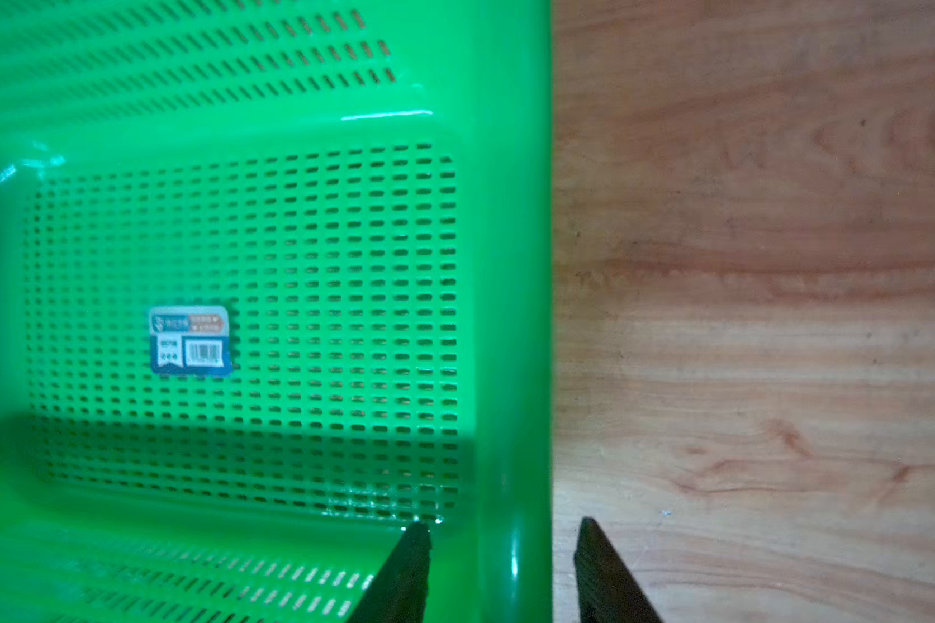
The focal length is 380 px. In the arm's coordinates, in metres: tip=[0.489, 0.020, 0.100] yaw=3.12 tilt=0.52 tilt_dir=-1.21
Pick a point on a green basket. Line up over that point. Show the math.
Green basket: pixel (286, 161)
Going straight down, the gripper lands at: (506, 542)
Offset right in the picture ≈ -0.130 m
Offset up in the picture ≈ 0.130 m
Picture right, in the arm's axes = (cos(yaw), sin(yaw)) = (cos(3.12), sin(3.12)) = (-1.000, 0.022)
Picture up, in the arm's axes = (-sin(yaw), cos(yaw)) = (-0.022, -1.000)
Move = offset right × picture right + offset up × picture up = -0.130 × (-1.000, 0.022) + 0.130 × (-0.022, -1.000) = (0.127, -0.133) m
New position = tip + move = (0.489, 0.020) + (0.127, -0.133) = (0.616, -0.113) m
Length of the move = √(0.127² + (-0.133)²) = 0.184 m
Lined up already (within 0.02 m)? 0.184 ≥ 0.02, so no
